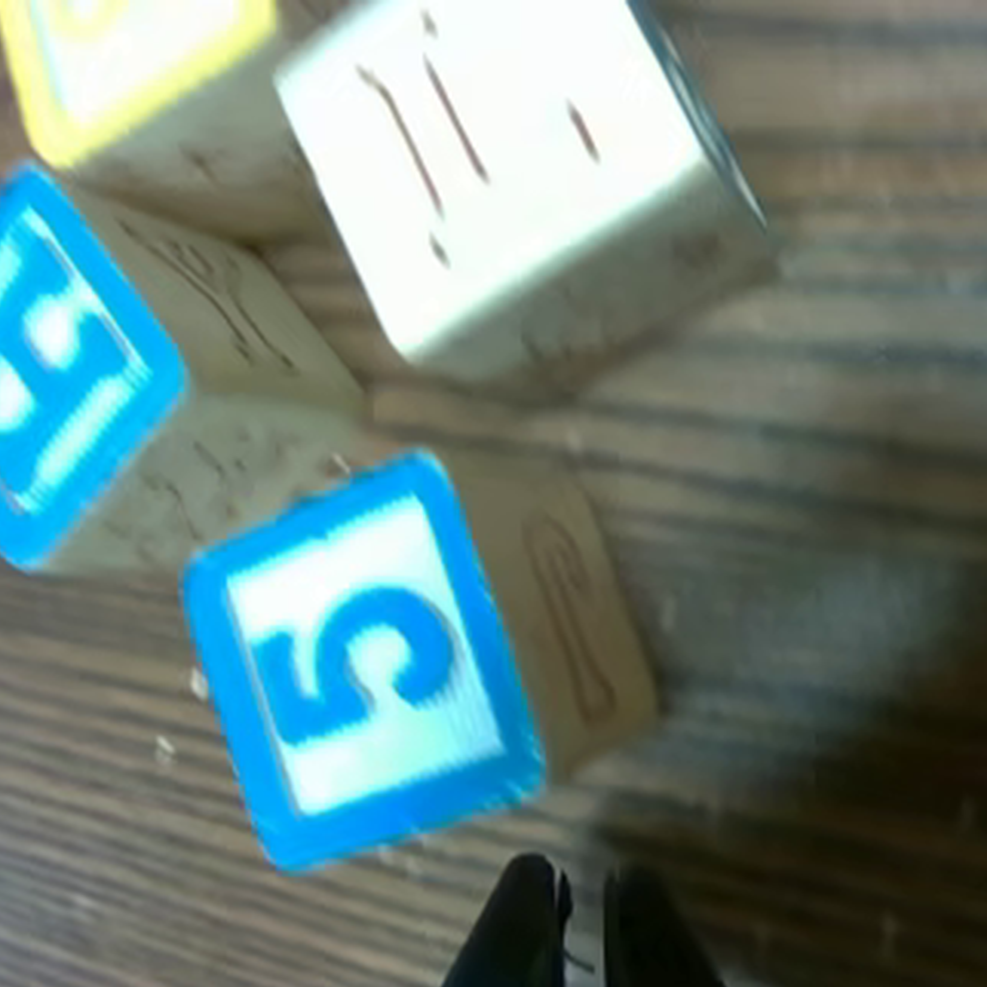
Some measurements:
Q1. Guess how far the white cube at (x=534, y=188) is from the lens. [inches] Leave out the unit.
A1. 3.1

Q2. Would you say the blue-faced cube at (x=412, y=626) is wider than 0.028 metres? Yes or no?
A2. yes

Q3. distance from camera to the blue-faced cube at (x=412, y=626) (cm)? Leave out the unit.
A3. 8.3

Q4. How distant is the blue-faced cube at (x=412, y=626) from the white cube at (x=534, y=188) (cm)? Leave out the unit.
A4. 3.7

